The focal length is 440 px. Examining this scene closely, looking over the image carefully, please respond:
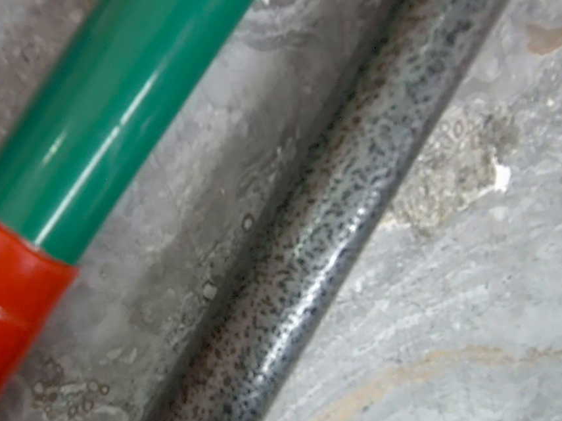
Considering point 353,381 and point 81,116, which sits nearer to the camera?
point 81,116

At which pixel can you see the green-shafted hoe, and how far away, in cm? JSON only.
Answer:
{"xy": [152, 48], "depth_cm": 7.3}

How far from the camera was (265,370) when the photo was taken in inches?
3.52

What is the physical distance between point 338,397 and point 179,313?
2.18 inches

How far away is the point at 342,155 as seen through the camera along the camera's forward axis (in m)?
0.097

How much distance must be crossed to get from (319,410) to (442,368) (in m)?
0.044

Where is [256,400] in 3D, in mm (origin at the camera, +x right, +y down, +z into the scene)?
(-5, 37, 89)

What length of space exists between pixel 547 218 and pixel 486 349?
0.042 metres

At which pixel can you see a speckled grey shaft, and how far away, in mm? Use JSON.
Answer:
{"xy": [323, 191], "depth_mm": 95}

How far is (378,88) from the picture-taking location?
102mm

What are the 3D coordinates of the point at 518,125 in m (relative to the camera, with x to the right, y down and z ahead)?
(0.066, -0.021, 0.147)

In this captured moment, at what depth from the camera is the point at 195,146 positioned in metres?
0.100

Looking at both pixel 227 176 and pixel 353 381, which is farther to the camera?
pixel 353 381

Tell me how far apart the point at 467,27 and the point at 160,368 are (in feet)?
0.318

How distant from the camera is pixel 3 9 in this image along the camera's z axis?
0.080m

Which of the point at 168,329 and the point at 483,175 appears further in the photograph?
the point at 483,175

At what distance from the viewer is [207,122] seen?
10.0 centimetres

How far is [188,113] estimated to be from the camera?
98mm

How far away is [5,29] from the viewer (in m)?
0.080
